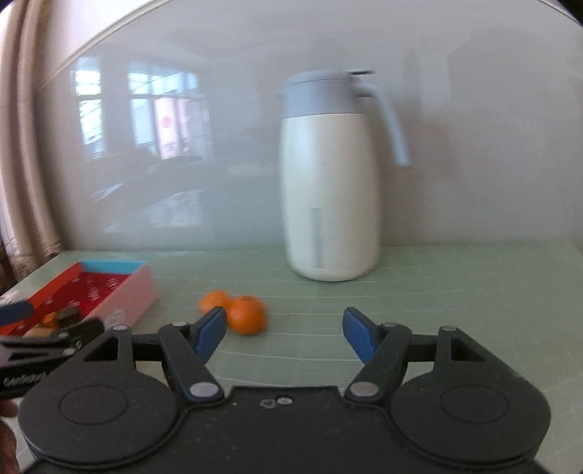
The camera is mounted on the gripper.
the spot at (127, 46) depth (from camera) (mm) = 391
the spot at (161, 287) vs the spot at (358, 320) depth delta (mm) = 278
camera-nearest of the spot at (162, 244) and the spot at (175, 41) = spot at (175, 41)
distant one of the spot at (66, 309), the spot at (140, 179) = spot at (140, 179)
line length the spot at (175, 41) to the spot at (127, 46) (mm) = 140
